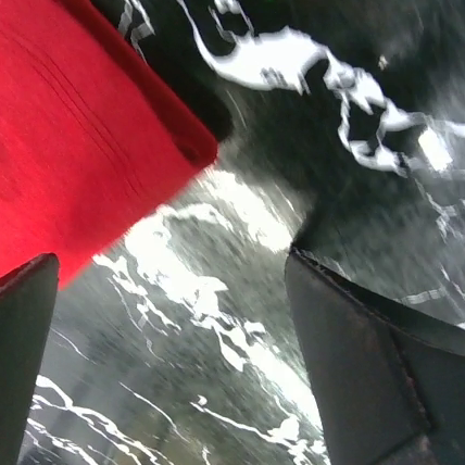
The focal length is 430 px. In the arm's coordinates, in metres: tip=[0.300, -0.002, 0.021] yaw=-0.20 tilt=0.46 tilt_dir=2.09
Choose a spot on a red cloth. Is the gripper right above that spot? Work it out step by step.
Red cloth: at (1, 133)
Where the gripper would land: (182, 242)
Offset right in the picture ≈ -0.067 m
Offset up in the picture ≈ 0.038 m
Picture right, in the arm's axes = (cos(yaw), sin(yaw)) = (cos(-0.20), sin(-0.20)) = (0.980, -0.199)
Picture up, in the arm's axes = (-sin(yaw), cos(yaw)) = (0.199, 0.980)
Move = offset right × picture right + offset up × picture up = -0.067 × (0.980, -0.199) + 0.038 × (0.199, 0.980) = (-0.058, 0.051) m
New position = tip + move = (0.300, -0.002) + (-0.058, 0.051) = (0.242, 0.049) m
Length of the move = √((-0.058)² + 0.051²) = 0.077 m
Lined up (within 0.02 m)? 0.077 ≥ 0.02, so no
